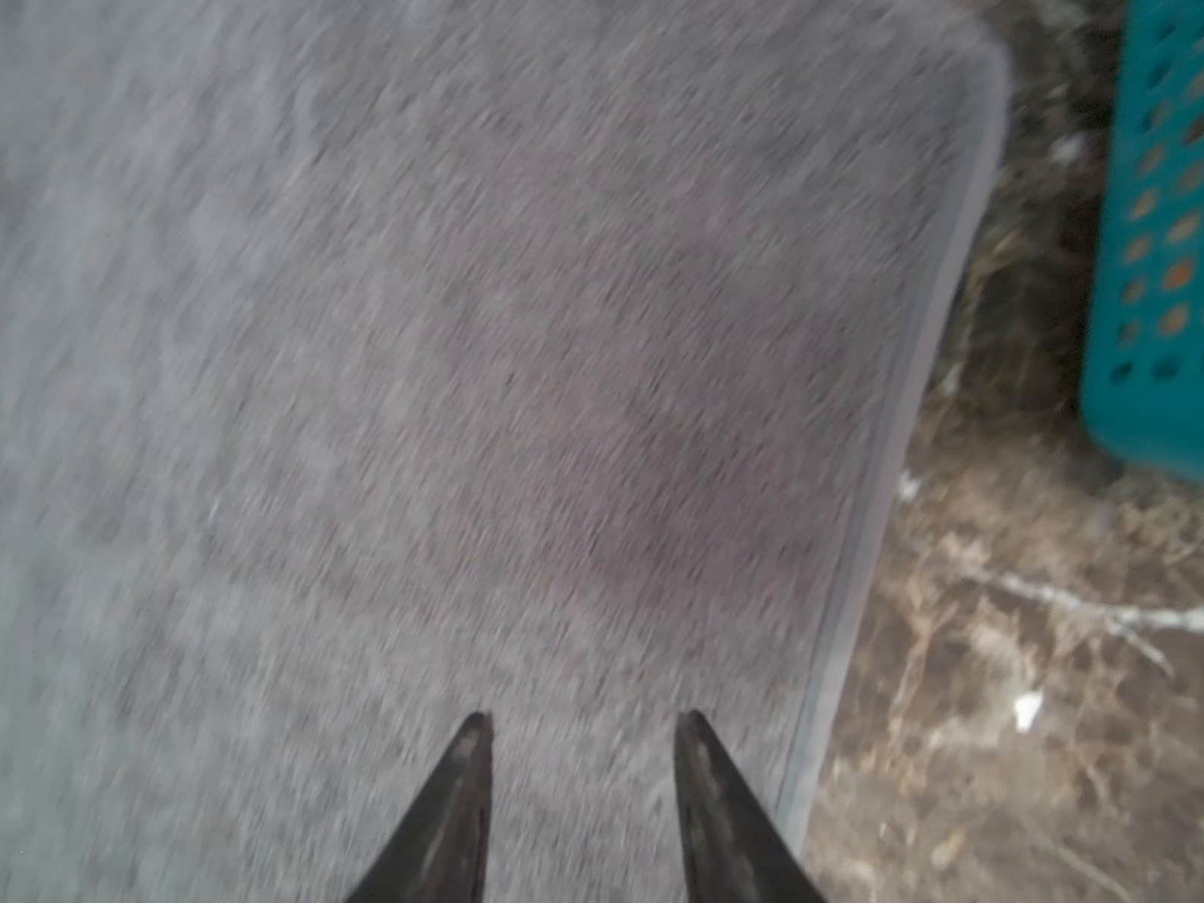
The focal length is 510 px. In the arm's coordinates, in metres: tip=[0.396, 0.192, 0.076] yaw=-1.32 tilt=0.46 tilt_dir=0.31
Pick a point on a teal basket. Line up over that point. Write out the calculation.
Teal basket: at (1165, 274)
Spot straight below the gripper: (582, 622)
Gap right in the image ≈ 0.147 m
Gap up in the image ≈ 0.091 m
Image right, in the arm's axes = (cos(yaw), sin(yaw)) = (cos(-1.32), sin(-1.32)) = (0.248, -0.969)
Image up, in the arm's axes = (-sin(yaw), cos(yaw)) = (0.969, 0.248)
Move = gap right × image right + gap up × image up = 0.147 × (0.248, -0.969) + 0.091 × (0.969, 0.248) = (0.125, -0.120) m
Target = tip + move = (0.396, 0.192) + (0.125, -0.120) = (0.521, 0.072) m
Length of the move = √(0.125² + (-0.120)²) = 0.173 m
Already lined up (within 0.02 m)? 0.173 ≥ 0.02, so no
